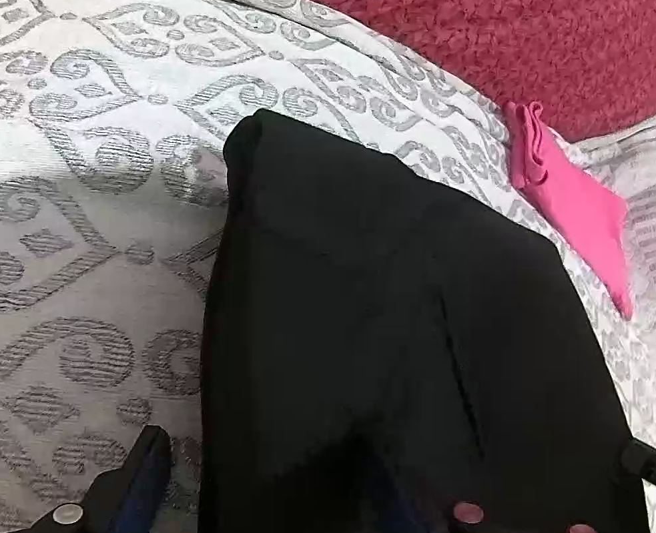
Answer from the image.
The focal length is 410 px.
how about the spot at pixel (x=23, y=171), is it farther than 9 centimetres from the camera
yes
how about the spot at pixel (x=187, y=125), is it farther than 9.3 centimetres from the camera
yes
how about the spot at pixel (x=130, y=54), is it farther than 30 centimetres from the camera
no
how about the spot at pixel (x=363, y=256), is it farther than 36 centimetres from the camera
no
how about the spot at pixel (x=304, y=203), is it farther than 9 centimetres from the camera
yes
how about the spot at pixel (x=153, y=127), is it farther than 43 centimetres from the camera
no
